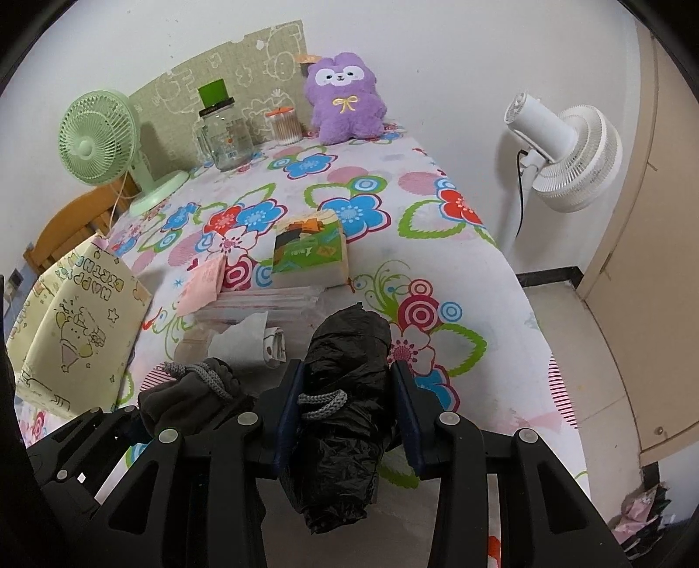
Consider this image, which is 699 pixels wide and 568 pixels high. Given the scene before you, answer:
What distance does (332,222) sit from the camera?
0.214m

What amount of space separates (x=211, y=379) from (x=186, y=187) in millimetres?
504

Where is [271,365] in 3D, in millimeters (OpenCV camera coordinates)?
(-42, 37, 143)

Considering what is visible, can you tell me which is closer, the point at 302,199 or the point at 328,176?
the point at 302,199

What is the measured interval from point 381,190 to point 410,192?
0.109 feet

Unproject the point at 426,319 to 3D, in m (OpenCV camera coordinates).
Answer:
(0.051, 0.013, 0.168)

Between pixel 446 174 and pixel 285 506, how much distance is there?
0.728 metres

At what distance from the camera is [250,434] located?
0.069 m

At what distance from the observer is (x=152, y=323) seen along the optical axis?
0.692 feet

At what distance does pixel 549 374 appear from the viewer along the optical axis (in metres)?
0.126

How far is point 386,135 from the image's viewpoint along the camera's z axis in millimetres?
414

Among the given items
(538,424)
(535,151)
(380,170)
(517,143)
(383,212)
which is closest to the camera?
(538,424)

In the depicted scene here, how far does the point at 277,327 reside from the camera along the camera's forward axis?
161 mm

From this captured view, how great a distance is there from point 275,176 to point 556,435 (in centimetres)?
43.4

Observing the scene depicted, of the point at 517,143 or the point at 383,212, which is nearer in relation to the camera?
the point at 383,212

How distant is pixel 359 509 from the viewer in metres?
0.072

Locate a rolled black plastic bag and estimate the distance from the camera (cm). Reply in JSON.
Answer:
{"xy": [345, 385], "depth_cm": 10.2}

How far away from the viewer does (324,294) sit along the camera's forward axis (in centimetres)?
19.6
